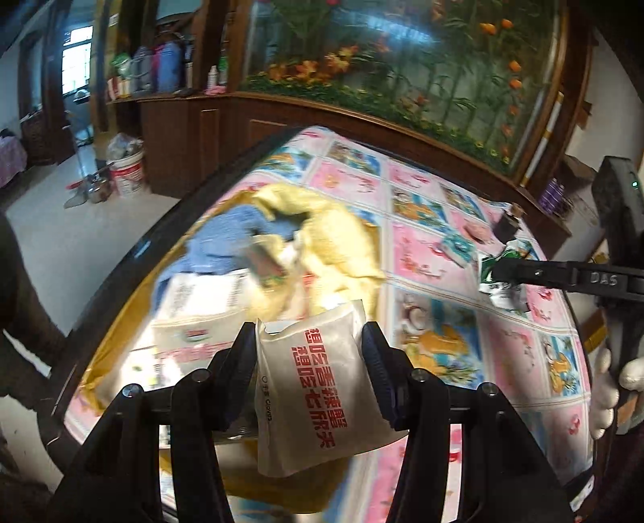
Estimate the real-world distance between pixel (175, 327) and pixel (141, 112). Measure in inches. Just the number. 67.1
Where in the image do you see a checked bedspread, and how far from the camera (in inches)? checked bedspread not visible
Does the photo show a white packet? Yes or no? yes
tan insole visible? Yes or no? no
